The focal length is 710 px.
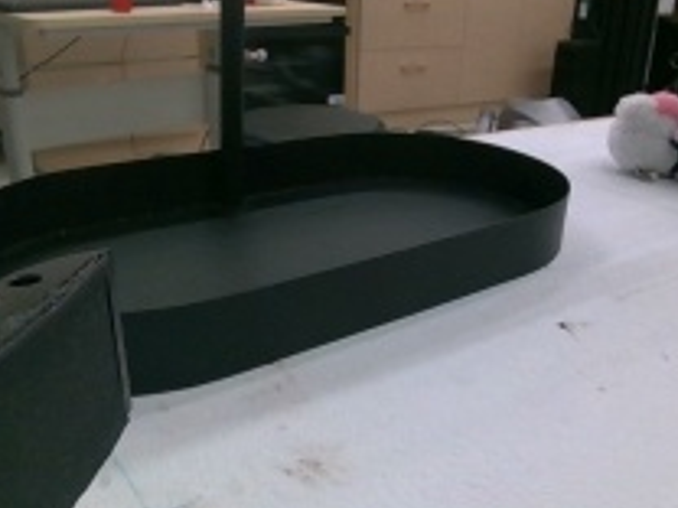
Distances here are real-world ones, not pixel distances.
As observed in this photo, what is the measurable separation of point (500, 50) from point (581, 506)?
338.7 cm

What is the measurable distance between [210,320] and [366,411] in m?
0.06

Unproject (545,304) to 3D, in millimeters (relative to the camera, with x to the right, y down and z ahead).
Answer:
(87, 21, 292)

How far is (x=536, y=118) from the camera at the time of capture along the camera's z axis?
2.42 meters

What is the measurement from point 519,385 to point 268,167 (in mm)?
214

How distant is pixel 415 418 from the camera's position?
0.22 m

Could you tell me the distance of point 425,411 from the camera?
0.22 meters

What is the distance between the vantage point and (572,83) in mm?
3230

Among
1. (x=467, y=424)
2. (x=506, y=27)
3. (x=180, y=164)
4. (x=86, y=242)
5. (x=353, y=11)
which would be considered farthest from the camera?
(x=506, y=27)

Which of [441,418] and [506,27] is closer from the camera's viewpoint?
[441,418]

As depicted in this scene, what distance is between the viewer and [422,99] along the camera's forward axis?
3220 millimetres

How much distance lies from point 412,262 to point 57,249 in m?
0.17

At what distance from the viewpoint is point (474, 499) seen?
0.19m

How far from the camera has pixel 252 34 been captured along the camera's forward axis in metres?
2.62

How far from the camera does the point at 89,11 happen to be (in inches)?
55.38

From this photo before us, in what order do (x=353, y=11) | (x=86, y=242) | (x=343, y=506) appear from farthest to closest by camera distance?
1. (x=353, y=11)
2. (x=86, y=242)
3. (x=343, y=506)

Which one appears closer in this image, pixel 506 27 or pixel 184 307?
pixel 184 307

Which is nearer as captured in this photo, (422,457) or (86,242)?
(422,457)

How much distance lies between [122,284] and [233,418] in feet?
0.35

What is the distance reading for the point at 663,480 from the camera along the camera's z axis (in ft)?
0.64

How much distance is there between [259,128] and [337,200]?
0.96 m

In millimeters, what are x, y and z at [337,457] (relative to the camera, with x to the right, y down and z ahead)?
(0, 58, 203)

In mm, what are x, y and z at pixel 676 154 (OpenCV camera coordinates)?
(222, -65, 447)
